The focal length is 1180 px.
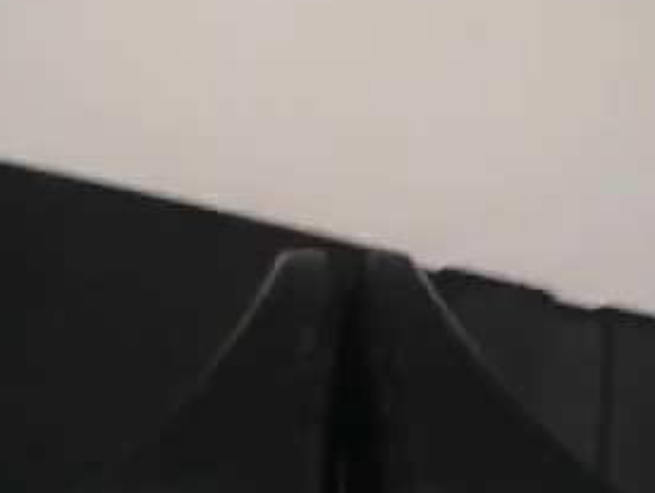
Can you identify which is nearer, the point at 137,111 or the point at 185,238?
the point at 185,238

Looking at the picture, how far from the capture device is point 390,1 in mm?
339

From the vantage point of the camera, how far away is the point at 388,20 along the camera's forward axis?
337mm

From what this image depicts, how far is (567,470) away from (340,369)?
0.078 ft

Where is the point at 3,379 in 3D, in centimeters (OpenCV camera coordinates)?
(-5.7, 2.3, 21.4)

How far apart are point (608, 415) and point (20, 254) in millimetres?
125

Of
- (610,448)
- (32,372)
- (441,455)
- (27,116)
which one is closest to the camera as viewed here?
(441,455)

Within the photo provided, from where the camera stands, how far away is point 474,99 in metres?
0.336

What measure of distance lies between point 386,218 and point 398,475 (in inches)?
9.57

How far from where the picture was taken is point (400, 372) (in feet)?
0.306

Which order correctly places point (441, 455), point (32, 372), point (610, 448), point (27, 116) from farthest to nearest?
point (27, 116) > point (610, 448) > point (32, 372) > point (441, 455)

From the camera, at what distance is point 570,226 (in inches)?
13.04

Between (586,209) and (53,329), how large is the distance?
170mm

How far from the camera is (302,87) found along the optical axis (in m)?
0.326

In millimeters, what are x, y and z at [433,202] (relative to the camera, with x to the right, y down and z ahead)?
(29, -12, 325)

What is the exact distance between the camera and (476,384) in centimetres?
9.2

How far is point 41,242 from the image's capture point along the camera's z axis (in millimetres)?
222

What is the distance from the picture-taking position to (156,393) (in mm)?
219

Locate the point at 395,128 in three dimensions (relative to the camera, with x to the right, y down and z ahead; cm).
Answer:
(1.9, -3.3, 32.9)

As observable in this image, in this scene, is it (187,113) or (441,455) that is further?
(187,113)

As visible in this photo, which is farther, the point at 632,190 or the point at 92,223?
the point at 632,190

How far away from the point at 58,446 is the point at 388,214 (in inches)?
5.21
